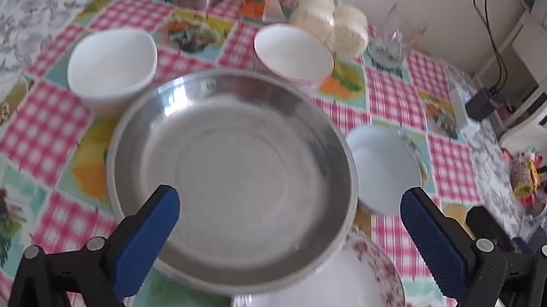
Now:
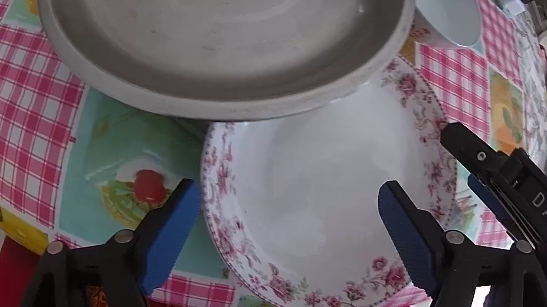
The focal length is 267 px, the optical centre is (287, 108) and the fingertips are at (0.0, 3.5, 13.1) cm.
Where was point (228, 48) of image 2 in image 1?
[239, 247]
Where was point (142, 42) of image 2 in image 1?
[184, 241]
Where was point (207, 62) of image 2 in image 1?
[227, 257]
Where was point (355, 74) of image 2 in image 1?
[317, 261]
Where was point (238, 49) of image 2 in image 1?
[245, 247]
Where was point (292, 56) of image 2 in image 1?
[279, 249]
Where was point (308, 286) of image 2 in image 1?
out of view
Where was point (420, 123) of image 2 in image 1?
[374, 269]
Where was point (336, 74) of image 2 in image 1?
[306, 261]
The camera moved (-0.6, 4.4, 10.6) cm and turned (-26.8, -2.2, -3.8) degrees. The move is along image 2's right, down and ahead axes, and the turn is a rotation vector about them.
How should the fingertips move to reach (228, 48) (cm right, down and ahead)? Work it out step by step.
In image 1: (239, 247)
Lens distortion: too large to triangulate
Depth ≈ 14.0 cm
Right of the camera ≈ -3.2 cm
Down from the camera ≈ -3.3 cm
From the fingertips = (right, down, depth) - fingertips = (-3.2, -3.3, 14.0) - (0.0, 3.5, 13.1) = (-3.2, -6.8, 0.9) cm
If I closed now, would that point be between the fingertips? no
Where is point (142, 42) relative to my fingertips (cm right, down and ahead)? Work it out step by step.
In image 1: (184, 241)
Lens distortion: noticeable, but triangulation still works here
Corrected for the turn = (184, 241) rotated by (26.8, 2.2, 3.8) degrees = (202, 100)
Disparity in x = 202 - 142 = 60 px
Pixels from centre = 202 - 287 = -85 px
Depth = (focal length · move right - pixels from centre · move ahead) / disparity = (267 · (-0.6) - (-85) · 10.6) / 60 = (-160.2 - (-901)) / 60 = 740.8 / 60 = 12.3 cm
Right of the camera ≈ -7.7 cm
Down from the camera ≈ -3.5 cm
From the fingertips = (right, down, depth) - fingertips = (-7.7, -3.5, 12.3) - (0.0, 3.5, 13.1) = (-7.7, -7.0, -0.8) cm
If I closed now, would that point be between the fingertips? no
